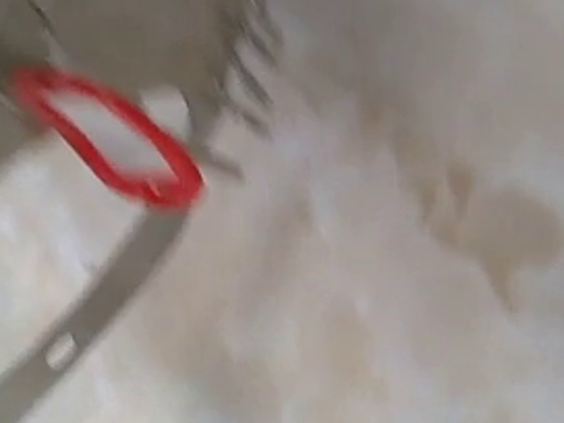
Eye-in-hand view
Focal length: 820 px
Question: what's the real distance pixel (515, 368) to pixel (409, 144)
In metres, please. Answer in JSON.
Answer: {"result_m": 0.072}

Question: Would you say pixel (137, 287) is behind pixel (515, 368), depth-wise, from the camera's view? Answer in JSON.
Answer: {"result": true}

Question: What depth does the camera see pixel (465, 204) at (metres)? Answer in JSON.
Answer: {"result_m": 0.224}

Question: Compute the depth of pixel (513, 421) in camera coordinates. In metres, please. Answer in JSON.
Answer: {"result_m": 0.201}

Question: distance from camera to pixel (318, 17) (metres)? Answer in JSON.
Answer: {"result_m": 0.265}

Question: Can you tell how far pixel (409, 144) is from the camera (metres)? Answer in JSON.
Answer: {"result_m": 0.237}

Question: Can you tell how far pixel (336, 21) is from the camera (metres)? Answer in JSON.
Answer: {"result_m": 0.262}

